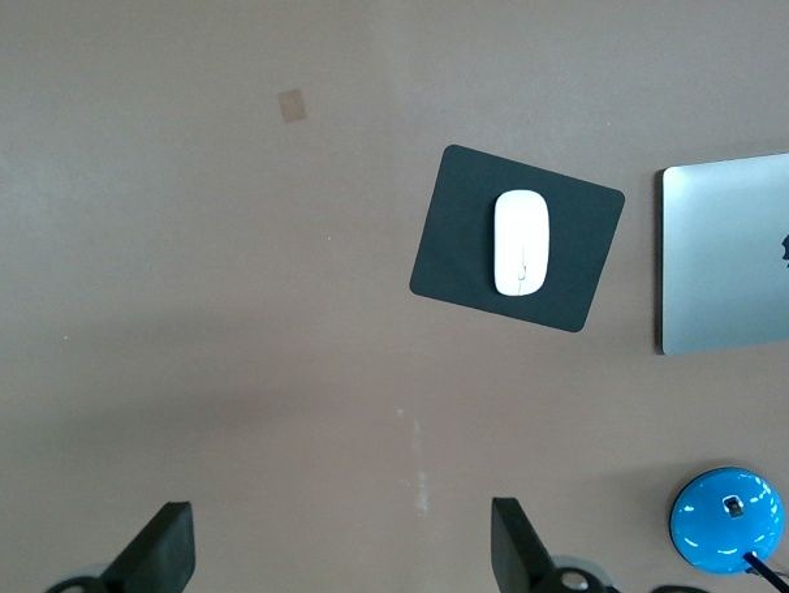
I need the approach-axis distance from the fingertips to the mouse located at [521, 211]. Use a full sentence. For the fingertips to be even with the mouse located at [521, 211], the arm must advance 15.2 inches.
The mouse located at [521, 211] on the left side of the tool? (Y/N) N
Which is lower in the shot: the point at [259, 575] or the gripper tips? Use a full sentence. In the shot, the point at [259, 575] appears lower than the gripper tips.
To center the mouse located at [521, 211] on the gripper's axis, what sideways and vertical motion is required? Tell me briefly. Go 6.5 inches to the right and 5.6 inches up.
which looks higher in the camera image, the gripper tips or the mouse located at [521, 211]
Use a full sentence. The mouse located at [521, 211] is higher in the camera image.
